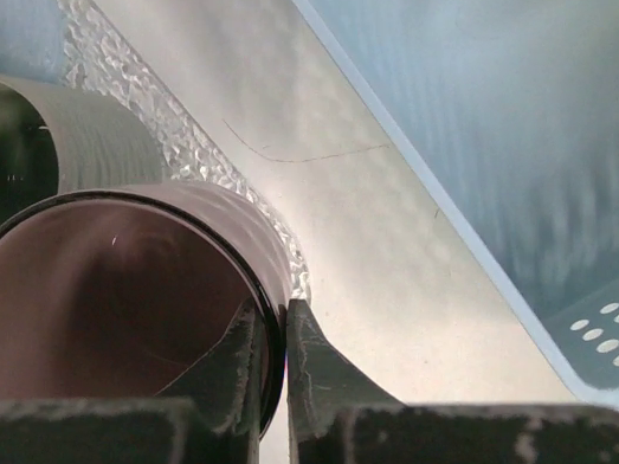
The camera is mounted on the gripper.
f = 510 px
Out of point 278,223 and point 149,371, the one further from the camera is point 278,223.
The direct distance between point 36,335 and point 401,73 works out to 212 mm.
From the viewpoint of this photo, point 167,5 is 291 mm away.
